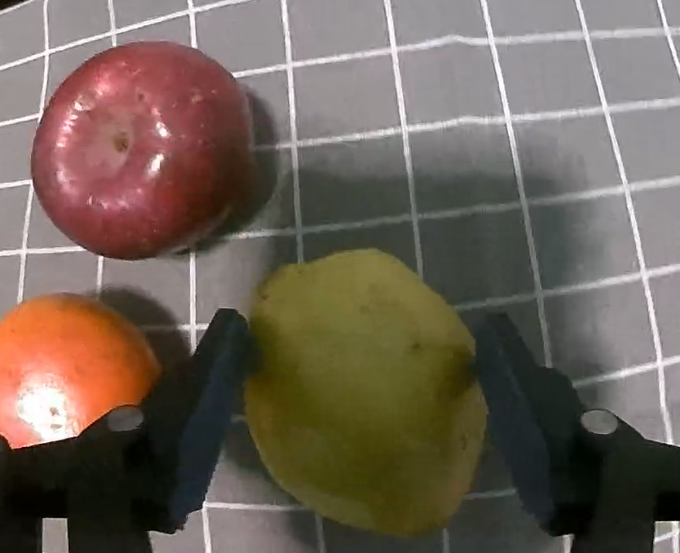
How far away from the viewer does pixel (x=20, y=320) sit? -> 12.5 cm.
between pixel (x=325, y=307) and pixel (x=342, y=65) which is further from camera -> Pixel (x=342, y=65).
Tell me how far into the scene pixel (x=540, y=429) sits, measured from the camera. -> 7.9 cm.
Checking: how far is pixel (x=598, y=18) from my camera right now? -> 16.2 cm.
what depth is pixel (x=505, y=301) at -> 16.1 cm.
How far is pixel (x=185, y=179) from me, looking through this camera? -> 13.1 cm.
